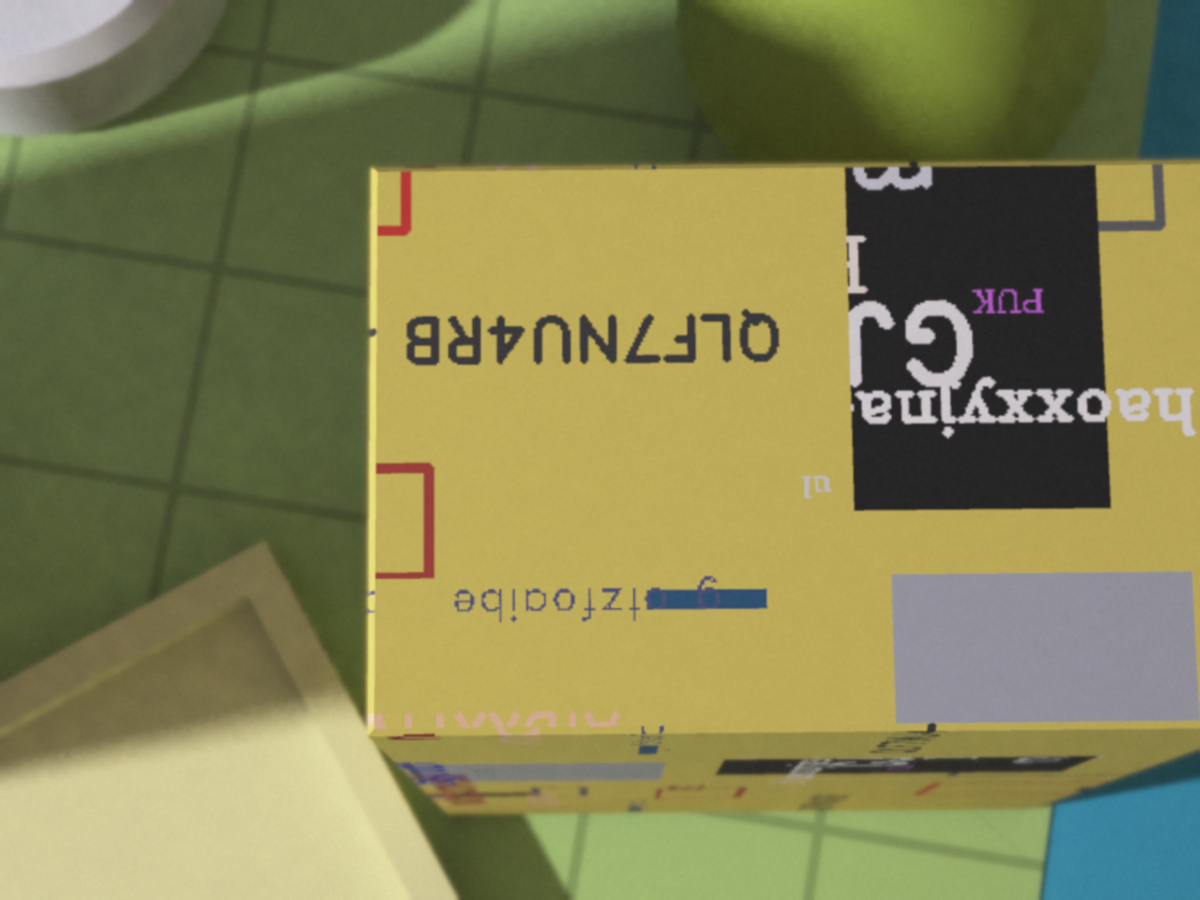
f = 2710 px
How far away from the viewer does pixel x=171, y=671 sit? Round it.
46 centimetres
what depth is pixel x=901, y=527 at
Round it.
30 centimetres
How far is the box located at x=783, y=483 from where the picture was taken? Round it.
30 centimetres
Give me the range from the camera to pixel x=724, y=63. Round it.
43 centimetres
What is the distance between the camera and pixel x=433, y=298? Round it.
31 centimetres
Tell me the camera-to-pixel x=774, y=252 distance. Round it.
31 centimetres
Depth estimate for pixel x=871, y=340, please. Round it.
31 centimetres
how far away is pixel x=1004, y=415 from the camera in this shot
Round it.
31 centimetres
